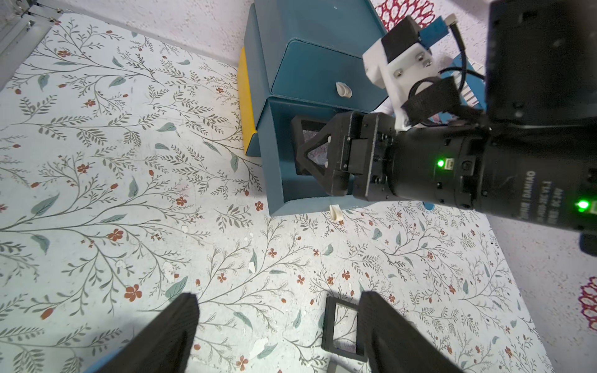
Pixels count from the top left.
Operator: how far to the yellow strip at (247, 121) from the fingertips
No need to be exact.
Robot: 332mm away.
